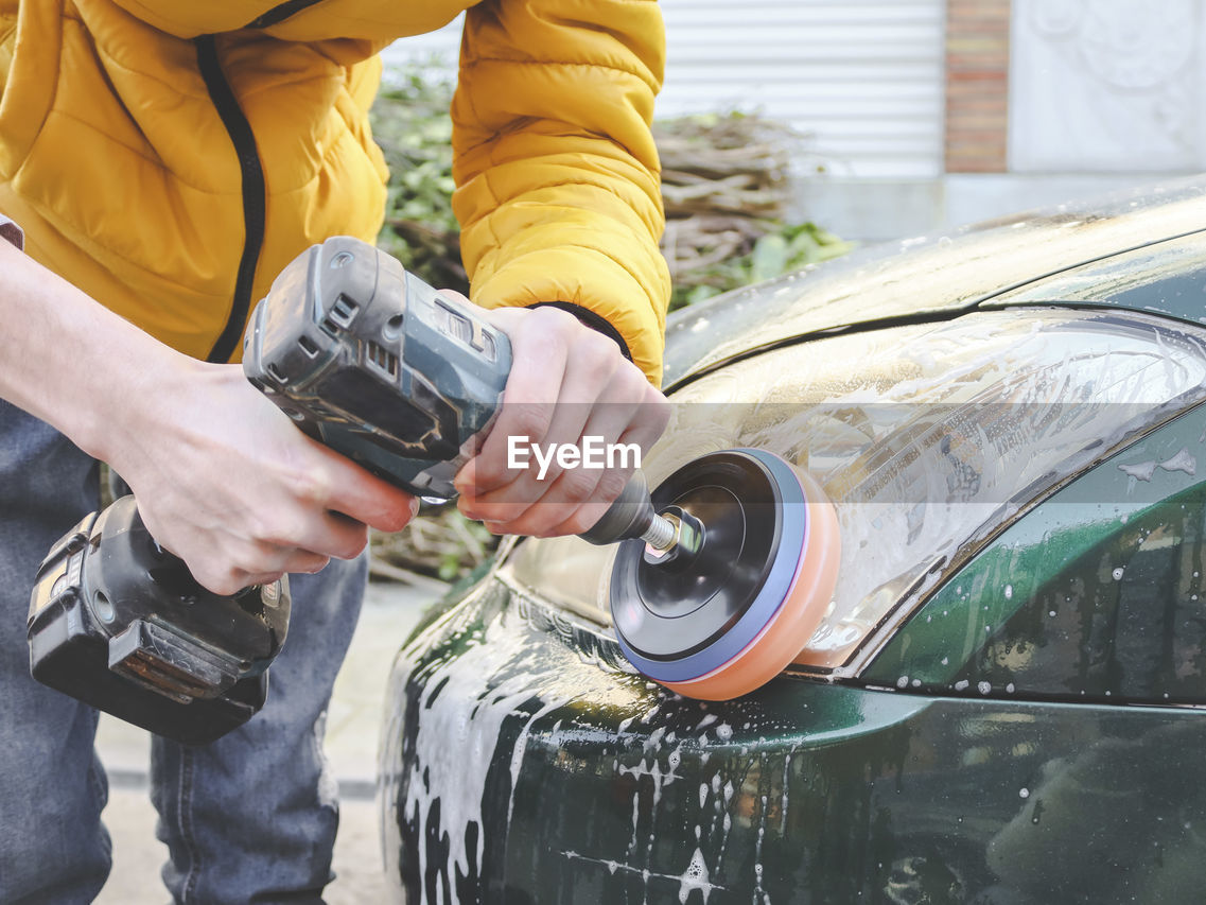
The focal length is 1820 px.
**Which of the jacket zipper located at (x=247, y=192) and the spot at pixel (x=1096, y=521) is the camera farther from?**
jacket zipper located at (x=247, y=192)

**What's the camera depth reading for the headlight lens in mm?**
1120

**How far does the spot at pixel (x=1005, y=749) lie from the point of view of this shot in mm?**
1022

**How far off is the spot at pixel (x=1018, y=640) from whoever took this picture in mm?**
1038

**Is the spot at pixel (x=1050, y=354) in excess of 680 mm from the lens? (yes/no)**
Yes.

